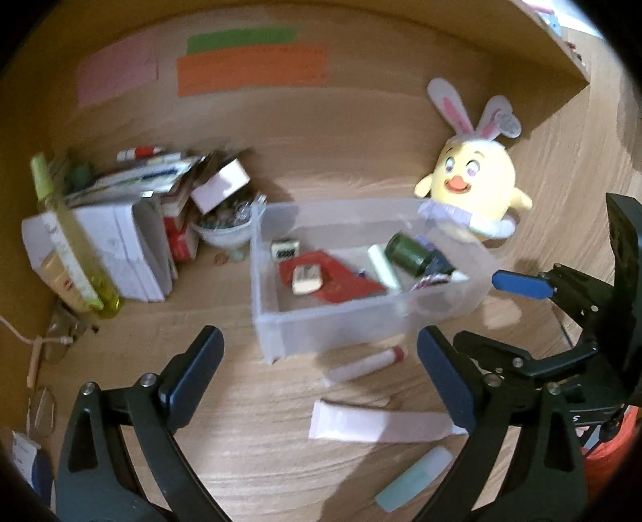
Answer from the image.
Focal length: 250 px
From the dark green bottle located at (x=409, y=251) to the red packet located at (x=341, y=277) it is 111 millimetres.
The pale green stick located at (x=383, y=261) sits deeper in the scene than the red packet located at (x=341, y=277), by 68 millimetres.
The distance from the pale green stick located at (x=383, y=261) to the red cap located at (x=400, y=353) is 127 millimetres.
